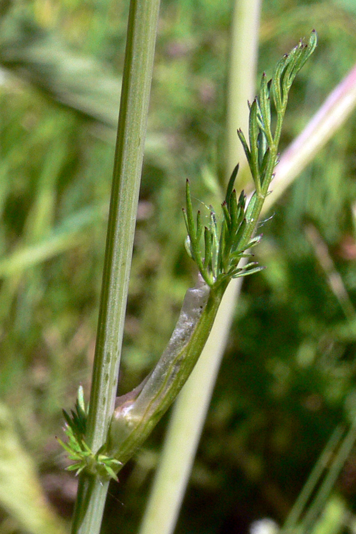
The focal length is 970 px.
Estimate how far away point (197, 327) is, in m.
0.111
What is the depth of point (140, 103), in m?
0.101
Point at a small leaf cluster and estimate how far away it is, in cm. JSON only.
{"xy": [261, 172], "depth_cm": 10.9}
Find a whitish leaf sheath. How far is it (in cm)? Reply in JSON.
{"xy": [166, 372], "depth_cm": 11.3}
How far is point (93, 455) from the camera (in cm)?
11.3
